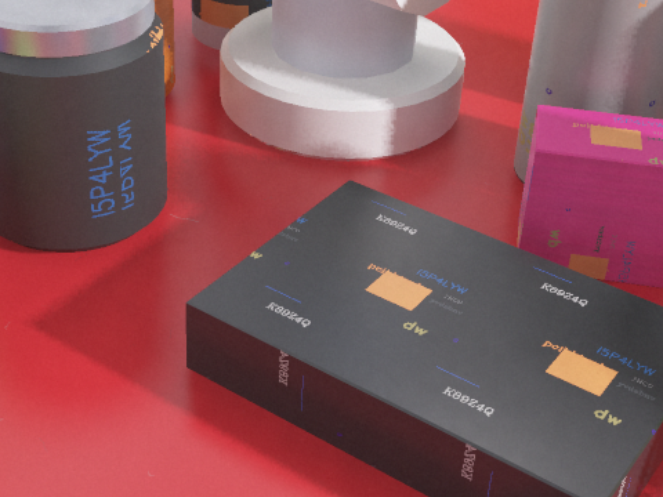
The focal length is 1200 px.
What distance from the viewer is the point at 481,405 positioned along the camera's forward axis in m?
0.418

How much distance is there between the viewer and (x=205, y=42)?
2.331 feet

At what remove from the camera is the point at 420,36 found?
0.654m

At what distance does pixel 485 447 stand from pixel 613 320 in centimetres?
9.0

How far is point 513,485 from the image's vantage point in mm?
400

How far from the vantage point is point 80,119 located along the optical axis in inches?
19.31

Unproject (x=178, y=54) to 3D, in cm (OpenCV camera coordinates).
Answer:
(-8.9, -11.4, 69.9)

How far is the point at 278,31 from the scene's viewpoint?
2.028 ft

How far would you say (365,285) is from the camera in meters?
0.470

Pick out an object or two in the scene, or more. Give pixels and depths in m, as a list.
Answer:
- jar (62, 98): 0.483 m
- box (605, 193): 0.513 m

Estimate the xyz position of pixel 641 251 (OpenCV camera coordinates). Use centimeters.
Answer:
(13.4, 0.1, 52.7)

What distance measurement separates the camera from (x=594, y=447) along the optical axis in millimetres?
404
